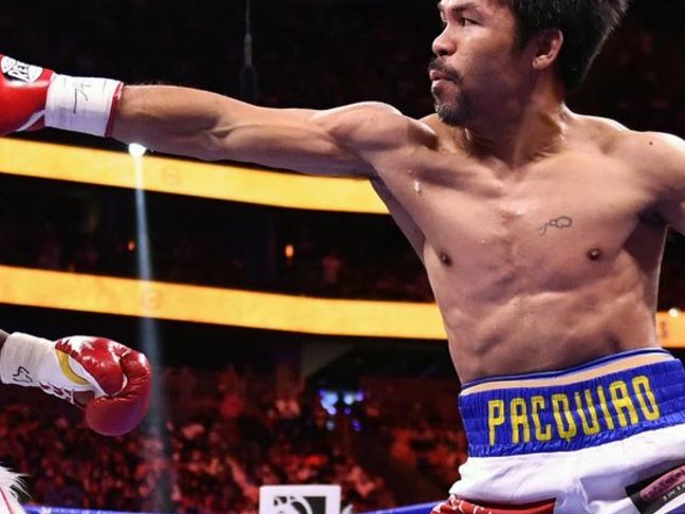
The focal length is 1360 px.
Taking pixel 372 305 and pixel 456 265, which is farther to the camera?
pixel 372 305

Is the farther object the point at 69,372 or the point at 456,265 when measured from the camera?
the point at 69,372

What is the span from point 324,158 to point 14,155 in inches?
362

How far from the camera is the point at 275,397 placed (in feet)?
37.1

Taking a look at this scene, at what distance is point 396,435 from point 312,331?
1.69 meters

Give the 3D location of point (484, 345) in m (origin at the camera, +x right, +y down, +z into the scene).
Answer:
(0.22, 0.14, 2.12)

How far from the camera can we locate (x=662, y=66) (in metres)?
13.2

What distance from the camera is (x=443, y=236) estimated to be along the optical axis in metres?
2.17

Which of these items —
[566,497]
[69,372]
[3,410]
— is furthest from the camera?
[3,410]

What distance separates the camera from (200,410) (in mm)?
10717

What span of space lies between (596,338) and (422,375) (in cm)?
1054

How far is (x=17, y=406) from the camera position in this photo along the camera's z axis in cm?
946

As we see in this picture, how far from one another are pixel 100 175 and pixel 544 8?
942 cm

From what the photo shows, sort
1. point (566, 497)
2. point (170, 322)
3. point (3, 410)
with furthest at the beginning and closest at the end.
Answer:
point (170, 322), point (3, 410), point (566, 497)

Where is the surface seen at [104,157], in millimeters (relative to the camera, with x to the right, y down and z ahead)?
(-2004, -841, 11387)

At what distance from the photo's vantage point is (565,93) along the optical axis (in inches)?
93.0

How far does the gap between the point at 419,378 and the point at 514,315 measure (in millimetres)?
10067

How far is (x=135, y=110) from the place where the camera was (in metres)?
2.14

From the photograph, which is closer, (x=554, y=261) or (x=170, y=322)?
(x=554, y=261)

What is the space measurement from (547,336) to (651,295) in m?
0.19

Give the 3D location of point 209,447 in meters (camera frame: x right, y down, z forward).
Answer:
(-1.00, 1.44, 10.21)

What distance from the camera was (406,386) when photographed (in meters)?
11.7

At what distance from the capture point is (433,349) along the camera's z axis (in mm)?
12588
